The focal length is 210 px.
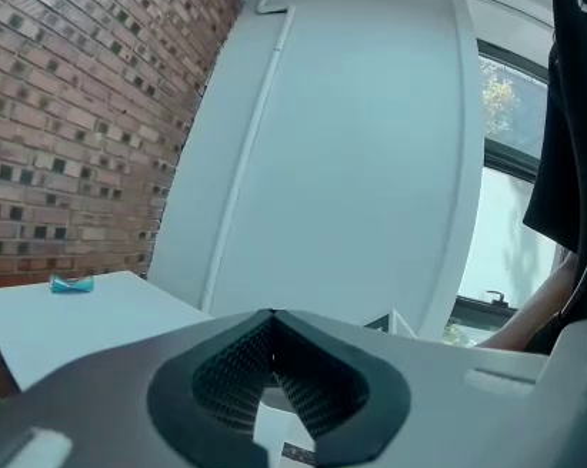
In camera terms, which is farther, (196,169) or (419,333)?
(196,169)

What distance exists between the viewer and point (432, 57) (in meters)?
0.739

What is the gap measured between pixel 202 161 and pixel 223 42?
77.9cm

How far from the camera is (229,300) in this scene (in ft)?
3.102

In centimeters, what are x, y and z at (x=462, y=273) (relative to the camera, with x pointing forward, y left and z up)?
(71.2, -63.0, -15.9)

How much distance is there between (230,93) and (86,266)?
3.542 ft

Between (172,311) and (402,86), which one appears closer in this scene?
(172,311)

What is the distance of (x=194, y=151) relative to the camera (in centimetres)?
99.2

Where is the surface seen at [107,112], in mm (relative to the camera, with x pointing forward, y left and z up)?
(554, 689, 442)

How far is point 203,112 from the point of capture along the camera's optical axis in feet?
3.228

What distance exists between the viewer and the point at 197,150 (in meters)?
0.989

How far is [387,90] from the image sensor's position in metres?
0.793

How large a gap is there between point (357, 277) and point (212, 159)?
2.806ft

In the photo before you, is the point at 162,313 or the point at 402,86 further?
the point at 402,86

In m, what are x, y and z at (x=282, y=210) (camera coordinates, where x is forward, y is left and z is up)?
(0.894, 0.047, 0.098)

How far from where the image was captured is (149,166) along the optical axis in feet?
2.772

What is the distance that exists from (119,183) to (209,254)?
516 mm

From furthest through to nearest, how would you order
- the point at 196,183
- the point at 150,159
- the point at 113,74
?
the point at 196,183
the point at 150,159
the point at 113,74

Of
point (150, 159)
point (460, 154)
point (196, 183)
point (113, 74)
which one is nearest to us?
point (113, 74)

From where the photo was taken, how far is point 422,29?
28.96 inches

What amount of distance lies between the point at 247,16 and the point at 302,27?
41.7 cm

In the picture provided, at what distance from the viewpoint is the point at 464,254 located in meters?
0.710

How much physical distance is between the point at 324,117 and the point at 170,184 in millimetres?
850
